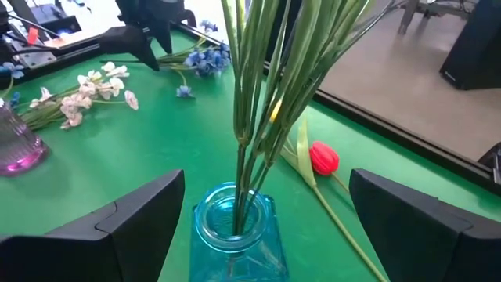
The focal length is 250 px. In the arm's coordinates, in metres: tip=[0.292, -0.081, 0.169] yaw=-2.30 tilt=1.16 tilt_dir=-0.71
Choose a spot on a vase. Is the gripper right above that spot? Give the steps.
Vase: pixel (233, 229)
Going straight down, the gripper lands at: (271, 256)
Gap right in the picture ≈ -0.024 m
Gap up in the picture ≈ 0.010 m
Picture right, in the arm's axes = (cos(yaw), sin(yaw)) = (cos(-2.30), sin(-2.30)) = (-0.666, -0.746)
Picture up, in the arm's axes = (-sin(yaw), cos(yaw)) = (0.746, -0.666)
Move = gap right × picture right + gap up × picture up = -0.024 × (-0.666, -0.746) + 0.010 × (0.746, -0.666) = (0.023, 0.011) m
Target = tip + move = (0.292, -0.081) + (0.023, 0.011) = (0.315, -0.070) m
Distance to move = √(0.023² + 0.011²) = 0.025 m
Lined up (within 0.02 m)? 0.025 ≥ 0.02, so no
